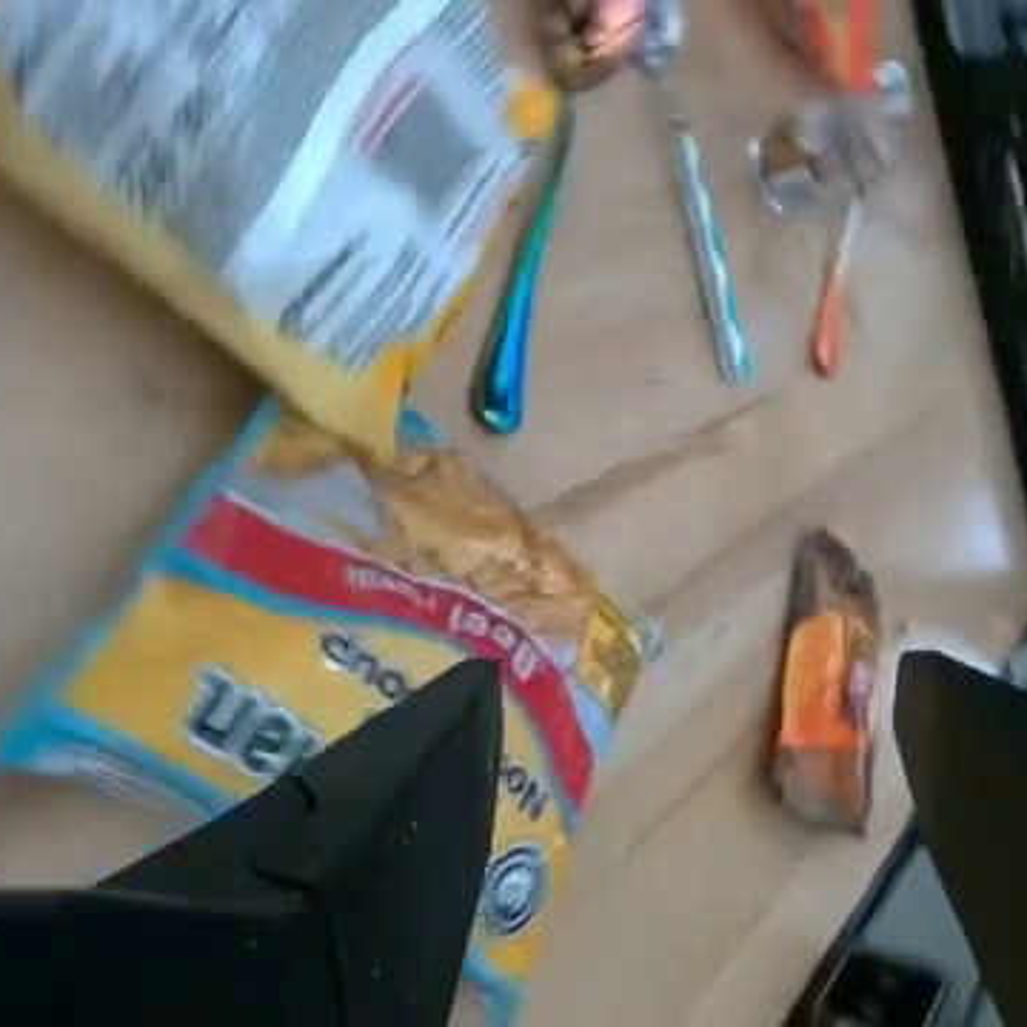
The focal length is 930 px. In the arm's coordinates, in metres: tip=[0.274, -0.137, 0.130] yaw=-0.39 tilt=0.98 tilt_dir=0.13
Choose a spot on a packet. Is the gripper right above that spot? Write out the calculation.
Packet: pixel (343, 686)
Where the gripper would land: (198, 650)
Offset right in the image: about 0.028 m
Offset up in the image: about -0.008 m
Image right, in the arm's axes = (cos(yaw), sin(yaw)) = (cos(-0.39), sin(-0.39)) = (0.925, -0.380)
Image up, in the arm's axes = (-sin(yaw), cos(yaw)) = (0.380, 0.925)
Move = offset right * image right + offset up * image up = 0.028 * (0.925, -0.380) + (-0.008) * (0.380, 0.925) = (0.023, -0.018) m
Target = tip + move = (0.274, -0.137) + (0.023, -0.018) = (0.297, -0.155) m
Length of the move = sqrt(0.023^2 + (-0.018)^2) = 0.029 m
Lined up (within 0.02 m)? 0.029 >= 0.02, so no
